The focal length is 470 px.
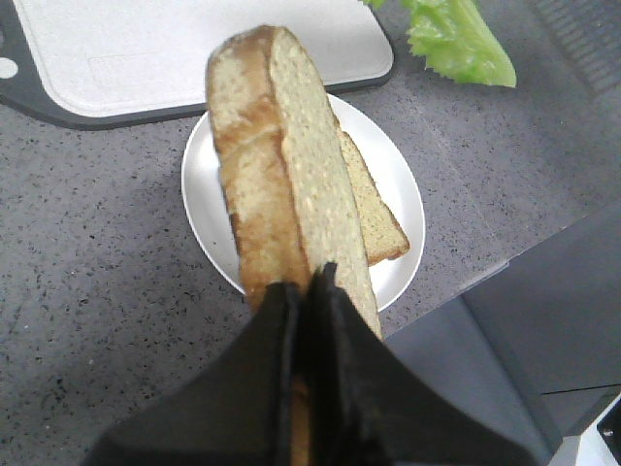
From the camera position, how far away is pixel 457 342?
1.401m

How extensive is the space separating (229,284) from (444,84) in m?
0.312

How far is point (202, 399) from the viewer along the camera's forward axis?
0.069 m

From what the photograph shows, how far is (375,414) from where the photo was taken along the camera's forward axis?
65 mm

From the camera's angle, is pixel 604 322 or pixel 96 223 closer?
pixel 96 223

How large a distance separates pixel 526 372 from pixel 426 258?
1168 millimetres

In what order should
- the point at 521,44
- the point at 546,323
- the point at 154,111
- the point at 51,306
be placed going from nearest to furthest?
the point at 51,306
the point at 154,111
the point at 521,44
the point at 546,323

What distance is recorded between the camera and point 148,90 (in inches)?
12.92

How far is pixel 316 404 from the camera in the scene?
10.3cm

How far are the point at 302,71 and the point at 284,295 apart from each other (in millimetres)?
78

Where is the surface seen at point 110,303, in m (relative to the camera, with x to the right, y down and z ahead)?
(-0.113, 0.051, 0.268)

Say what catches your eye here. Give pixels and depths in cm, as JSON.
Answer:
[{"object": "bread", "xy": [292, 185], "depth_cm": 12.0}]

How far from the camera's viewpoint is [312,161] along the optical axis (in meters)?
0.143

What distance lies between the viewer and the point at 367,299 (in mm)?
176

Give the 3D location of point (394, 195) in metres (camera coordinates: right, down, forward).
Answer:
(0.066, -0.013, 0.379)

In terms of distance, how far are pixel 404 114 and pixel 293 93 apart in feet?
1.043

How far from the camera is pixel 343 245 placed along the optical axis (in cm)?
15.9

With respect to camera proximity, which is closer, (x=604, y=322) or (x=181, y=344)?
(x=181, y=344)
